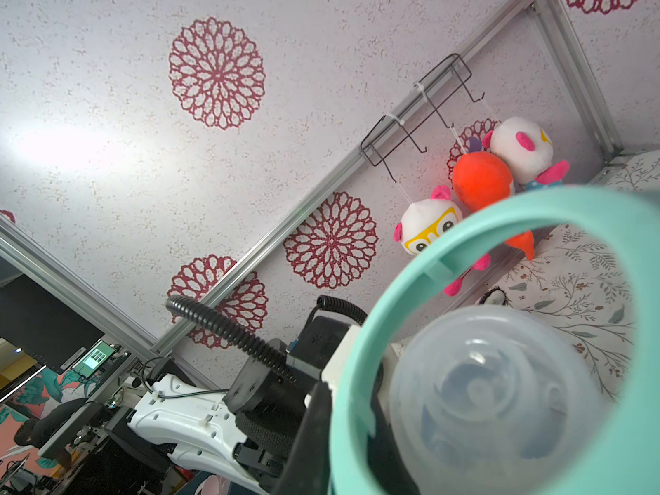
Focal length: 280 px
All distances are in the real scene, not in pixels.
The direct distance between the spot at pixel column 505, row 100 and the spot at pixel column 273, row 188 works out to 0.513 m.
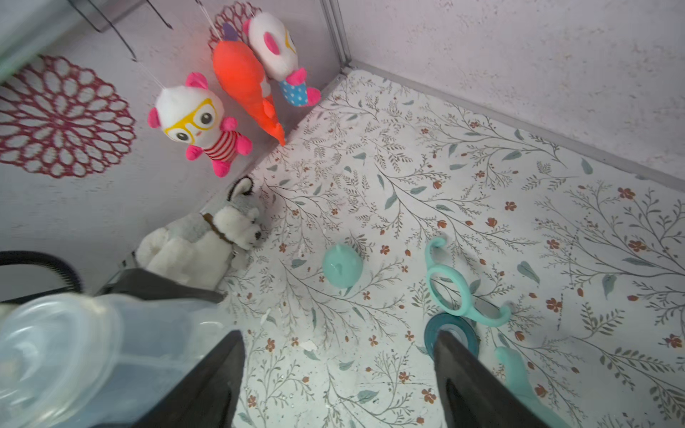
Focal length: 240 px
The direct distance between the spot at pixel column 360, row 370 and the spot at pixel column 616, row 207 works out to 0.434 m.
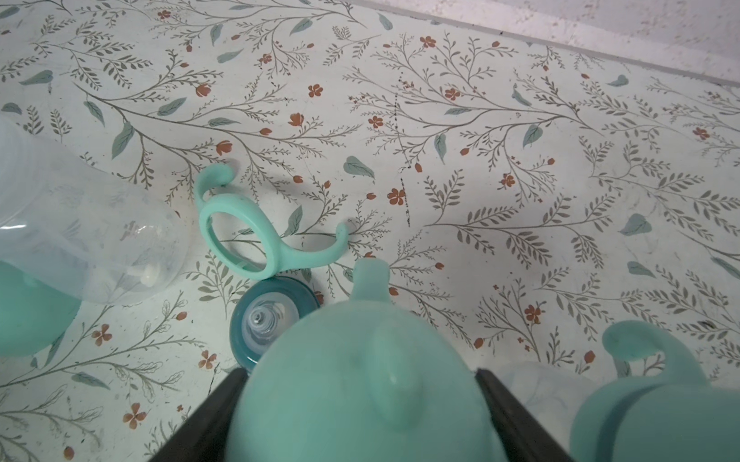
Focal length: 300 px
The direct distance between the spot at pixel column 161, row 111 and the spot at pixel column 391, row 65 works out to 0.248 m.
